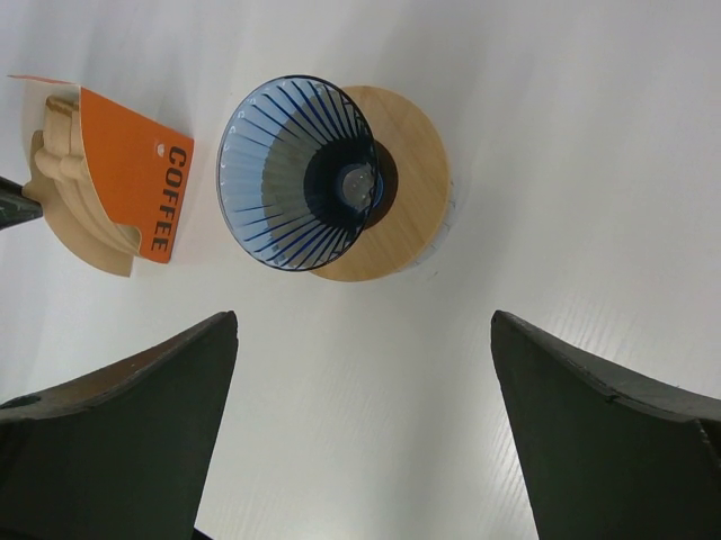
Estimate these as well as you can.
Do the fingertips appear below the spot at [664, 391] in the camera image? No
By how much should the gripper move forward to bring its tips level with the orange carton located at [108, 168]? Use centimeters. 19.2 cm
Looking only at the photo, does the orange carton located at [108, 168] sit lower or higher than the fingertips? Higher
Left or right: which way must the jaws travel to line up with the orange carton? Left
